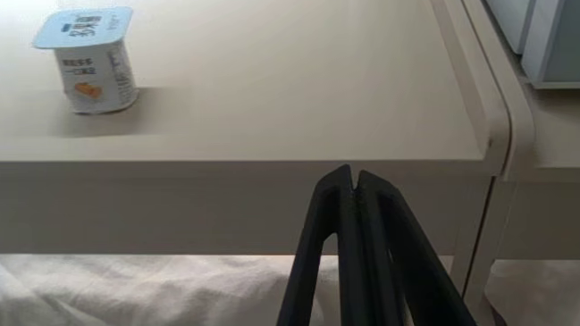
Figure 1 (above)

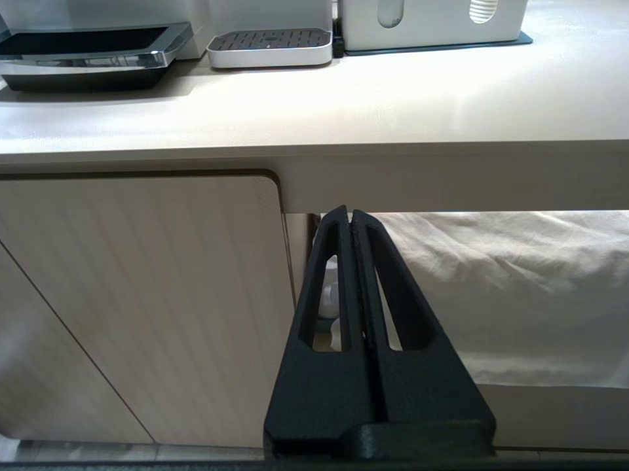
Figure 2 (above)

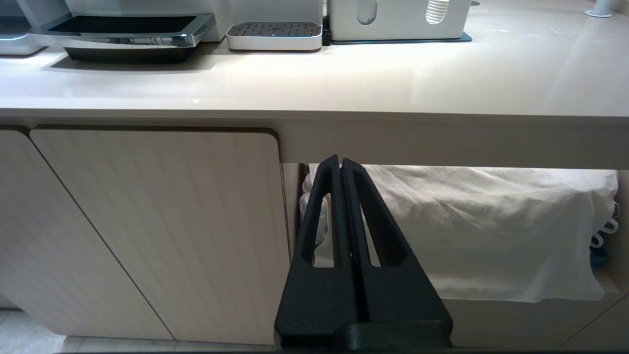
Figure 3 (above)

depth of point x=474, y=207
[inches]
About 30.9 in
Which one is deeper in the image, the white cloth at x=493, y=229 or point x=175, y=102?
The white cloth at x=493, y=229
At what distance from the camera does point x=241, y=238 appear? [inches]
About 26.7 in
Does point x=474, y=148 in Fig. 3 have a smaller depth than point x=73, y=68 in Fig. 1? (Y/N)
N
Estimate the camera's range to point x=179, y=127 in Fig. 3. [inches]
About 19.9 in
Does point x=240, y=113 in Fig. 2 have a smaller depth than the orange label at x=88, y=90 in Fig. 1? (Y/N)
N
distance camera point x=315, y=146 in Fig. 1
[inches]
About 16.0 in
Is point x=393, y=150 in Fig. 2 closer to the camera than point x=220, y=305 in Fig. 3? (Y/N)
Y
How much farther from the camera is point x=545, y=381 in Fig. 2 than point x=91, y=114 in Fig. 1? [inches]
13.7 in
